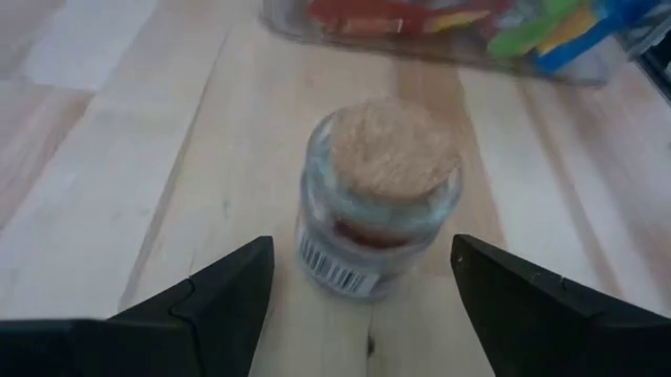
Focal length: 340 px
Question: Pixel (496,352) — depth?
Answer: 8.3 centimeters.

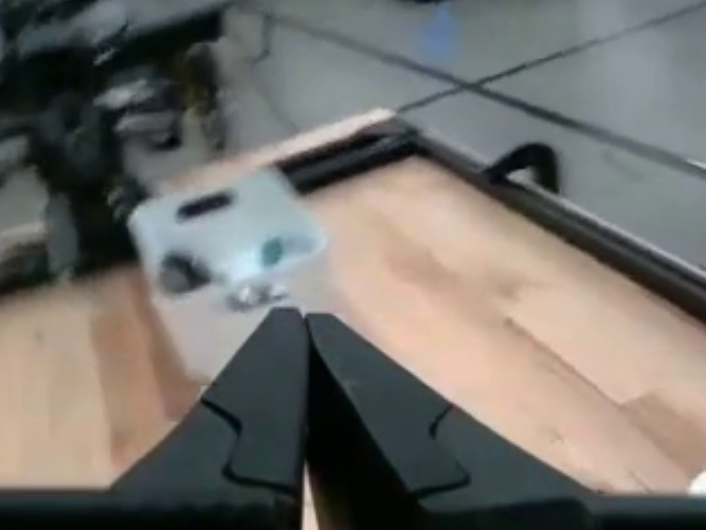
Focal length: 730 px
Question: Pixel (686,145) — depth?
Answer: 271.5 centimeters.

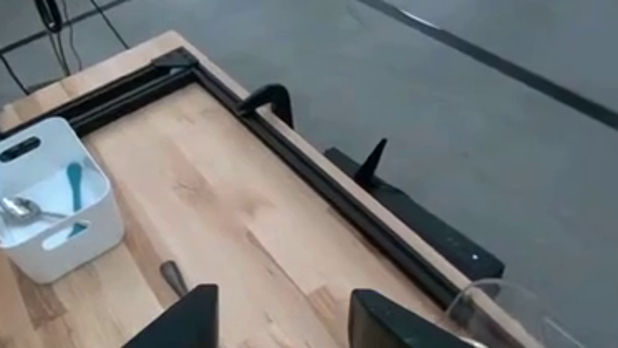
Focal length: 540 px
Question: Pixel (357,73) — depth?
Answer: 237.4 centimeters.

